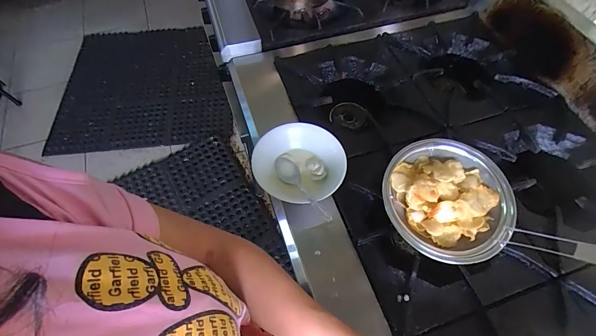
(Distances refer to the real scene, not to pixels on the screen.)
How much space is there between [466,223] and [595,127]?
1.404ft

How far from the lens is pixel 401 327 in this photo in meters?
0.46

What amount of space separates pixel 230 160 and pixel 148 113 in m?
0.64

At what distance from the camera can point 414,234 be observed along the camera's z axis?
46.5 cm

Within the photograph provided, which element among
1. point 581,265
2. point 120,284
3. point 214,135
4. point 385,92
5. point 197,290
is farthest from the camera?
point 214,135

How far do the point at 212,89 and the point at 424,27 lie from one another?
134.3 centimetres

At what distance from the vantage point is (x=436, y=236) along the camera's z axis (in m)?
0.47

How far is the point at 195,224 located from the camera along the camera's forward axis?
1.094ft

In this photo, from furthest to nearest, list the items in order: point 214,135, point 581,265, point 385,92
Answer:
1. point 214,135
2. point 385,92
3. point 581,265

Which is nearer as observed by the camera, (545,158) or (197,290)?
(197,290)

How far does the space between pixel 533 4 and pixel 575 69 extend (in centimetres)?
16.9

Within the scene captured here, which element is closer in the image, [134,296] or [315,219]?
[134,296]

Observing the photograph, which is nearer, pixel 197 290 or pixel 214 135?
pixel 197 290

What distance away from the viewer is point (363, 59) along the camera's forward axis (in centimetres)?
77.5

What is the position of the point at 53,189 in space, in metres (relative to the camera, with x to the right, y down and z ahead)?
(-0.145, 0.013, 0.190)

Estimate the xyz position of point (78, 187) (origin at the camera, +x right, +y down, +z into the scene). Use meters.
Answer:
(-0.140, 0.012, 0.203)

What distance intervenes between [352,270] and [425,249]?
0.615 ft

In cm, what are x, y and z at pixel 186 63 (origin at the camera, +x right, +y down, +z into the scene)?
(-72.4, -67.6, 207.6)

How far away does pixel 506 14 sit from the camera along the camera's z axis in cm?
77.9

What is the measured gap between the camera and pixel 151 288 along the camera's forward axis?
190 mm

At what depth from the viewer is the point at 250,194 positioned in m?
1.46

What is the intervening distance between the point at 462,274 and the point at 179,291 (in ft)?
1.49

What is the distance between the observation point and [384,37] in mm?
782
